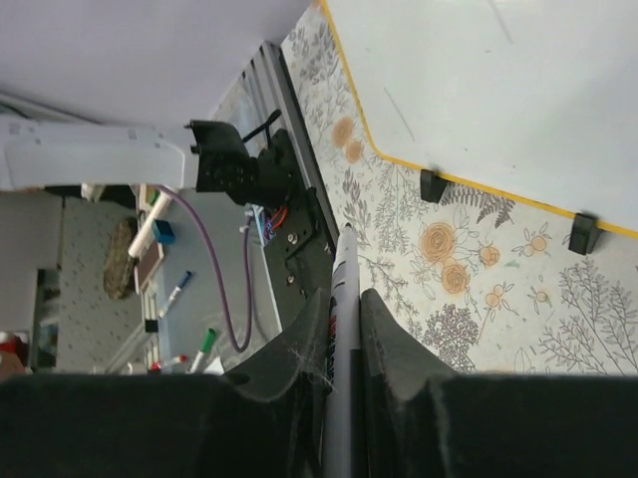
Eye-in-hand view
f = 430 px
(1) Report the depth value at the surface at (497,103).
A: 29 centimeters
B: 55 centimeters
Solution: A: 29 centimeters
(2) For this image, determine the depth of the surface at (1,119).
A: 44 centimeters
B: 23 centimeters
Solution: A: 44 centimeters
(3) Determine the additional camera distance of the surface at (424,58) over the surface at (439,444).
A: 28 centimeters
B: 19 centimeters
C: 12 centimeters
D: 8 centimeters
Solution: A: 28 centimeters
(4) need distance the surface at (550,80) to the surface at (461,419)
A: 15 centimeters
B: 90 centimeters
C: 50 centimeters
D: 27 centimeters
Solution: D: 27 centimeters
